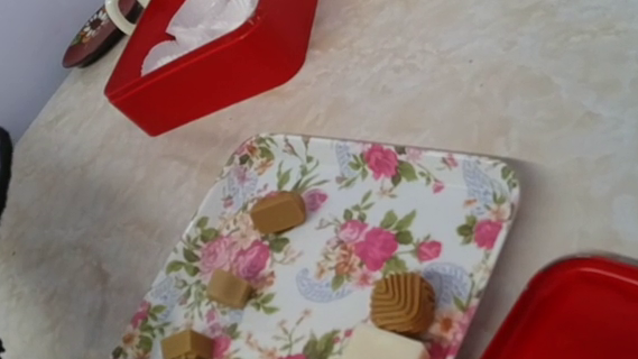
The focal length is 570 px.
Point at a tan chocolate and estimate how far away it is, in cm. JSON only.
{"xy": [276, 213], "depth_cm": 33.2}
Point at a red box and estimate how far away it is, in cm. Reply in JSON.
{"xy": [259, 56], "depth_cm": 42.3}
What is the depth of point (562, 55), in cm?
30.1
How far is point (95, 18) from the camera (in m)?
0.850
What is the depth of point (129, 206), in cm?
47.3
